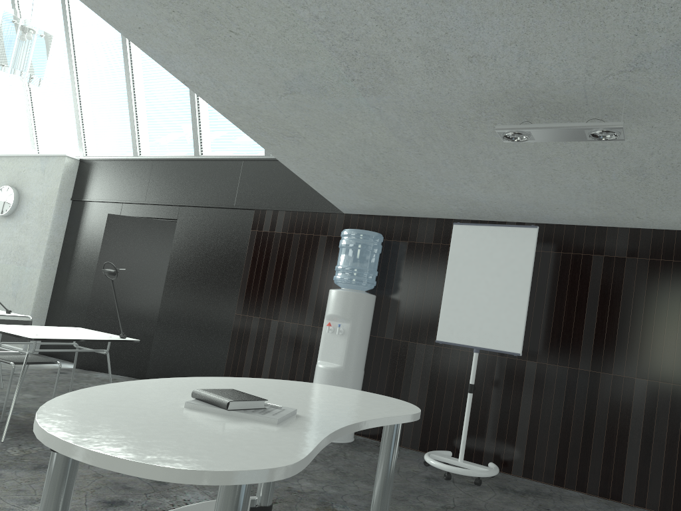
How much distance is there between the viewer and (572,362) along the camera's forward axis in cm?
449

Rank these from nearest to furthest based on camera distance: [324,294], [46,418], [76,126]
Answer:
[46,418], [324,294], [76,126]

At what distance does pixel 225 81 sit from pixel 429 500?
9.43ft

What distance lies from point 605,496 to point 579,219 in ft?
6.69

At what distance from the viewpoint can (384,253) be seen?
17.6 ft

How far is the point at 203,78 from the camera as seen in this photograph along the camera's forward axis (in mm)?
3580

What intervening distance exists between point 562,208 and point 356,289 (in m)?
1.77

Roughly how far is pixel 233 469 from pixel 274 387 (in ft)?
3.92

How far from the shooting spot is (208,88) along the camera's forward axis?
3.69 meters

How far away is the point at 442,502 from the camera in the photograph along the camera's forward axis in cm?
368

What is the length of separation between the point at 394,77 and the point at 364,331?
2.44 metres

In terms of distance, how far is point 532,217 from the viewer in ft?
15.3

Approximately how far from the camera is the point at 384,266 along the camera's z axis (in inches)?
211

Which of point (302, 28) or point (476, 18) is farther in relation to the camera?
point (302, 28)

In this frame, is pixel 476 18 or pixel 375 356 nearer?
pixel 476 18

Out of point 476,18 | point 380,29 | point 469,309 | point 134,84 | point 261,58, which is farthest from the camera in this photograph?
point 134,84

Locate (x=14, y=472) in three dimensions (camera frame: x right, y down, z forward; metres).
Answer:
(-1.75, 1.16, 3.17)

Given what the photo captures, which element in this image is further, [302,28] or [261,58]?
[261,58]

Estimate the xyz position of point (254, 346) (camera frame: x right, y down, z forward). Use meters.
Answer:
(-0.86, 0.91, 5.88)

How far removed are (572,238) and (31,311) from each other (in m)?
6.28

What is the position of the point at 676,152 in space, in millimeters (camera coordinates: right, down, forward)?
(1841, -564, 3236)

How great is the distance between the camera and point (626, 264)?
14.5 feet

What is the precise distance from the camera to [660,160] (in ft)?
11.0
